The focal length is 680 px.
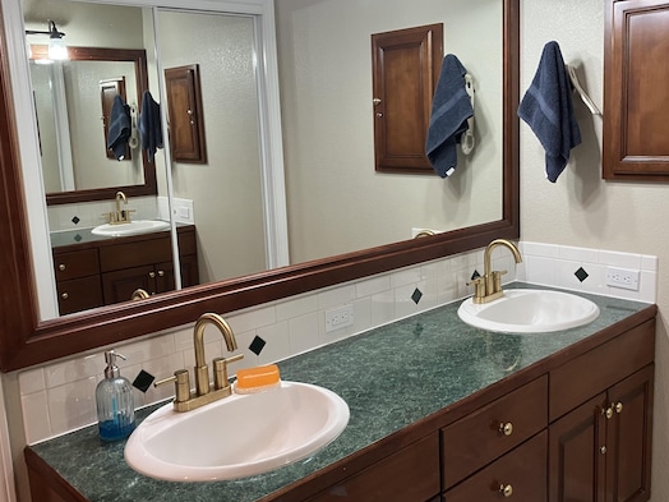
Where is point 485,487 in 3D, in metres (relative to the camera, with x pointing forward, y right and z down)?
(1.78, 0.40, 0.62)

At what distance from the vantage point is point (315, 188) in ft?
7.15

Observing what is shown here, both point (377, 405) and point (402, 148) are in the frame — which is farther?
point (402, 148)

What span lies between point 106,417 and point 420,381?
0.77 m

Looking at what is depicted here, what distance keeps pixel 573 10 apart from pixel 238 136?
1347 millimetres

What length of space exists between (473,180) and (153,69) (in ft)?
4.29

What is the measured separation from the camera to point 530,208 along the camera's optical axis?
271 cm

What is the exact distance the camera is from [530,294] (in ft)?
8.32

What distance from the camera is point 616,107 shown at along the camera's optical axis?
92.7 inches

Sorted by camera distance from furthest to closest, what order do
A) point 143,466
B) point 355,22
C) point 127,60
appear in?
point 355,22, point 127,60, point 143,466

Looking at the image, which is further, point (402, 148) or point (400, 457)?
point (402, 148)

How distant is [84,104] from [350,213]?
919 mm

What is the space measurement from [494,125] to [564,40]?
40cm

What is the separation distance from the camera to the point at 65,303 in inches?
62.7

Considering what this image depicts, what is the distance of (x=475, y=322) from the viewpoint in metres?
2.23

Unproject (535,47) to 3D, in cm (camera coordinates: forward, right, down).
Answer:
(256, 77, -78)

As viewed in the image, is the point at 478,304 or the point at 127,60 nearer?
the point at 127,60

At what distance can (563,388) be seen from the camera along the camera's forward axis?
2.02 metres

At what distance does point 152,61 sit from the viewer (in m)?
1.75

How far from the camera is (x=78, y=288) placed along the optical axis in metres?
1.62

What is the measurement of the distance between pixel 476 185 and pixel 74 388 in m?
1.62

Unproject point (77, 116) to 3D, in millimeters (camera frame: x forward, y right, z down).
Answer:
(1613, -605, -316)

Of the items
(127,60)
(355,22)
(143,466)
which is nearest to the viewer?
(143,466)
